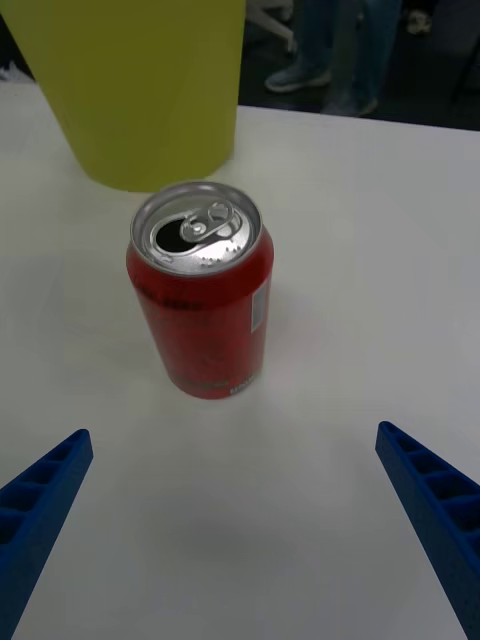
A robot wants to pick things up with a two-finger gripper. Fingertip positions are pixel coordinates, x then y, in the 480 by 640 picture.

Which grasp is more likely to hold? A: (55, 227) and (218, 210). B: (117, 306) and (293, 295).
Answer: B

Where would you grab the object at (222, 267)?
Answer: [[113, 290], [293, 267]]

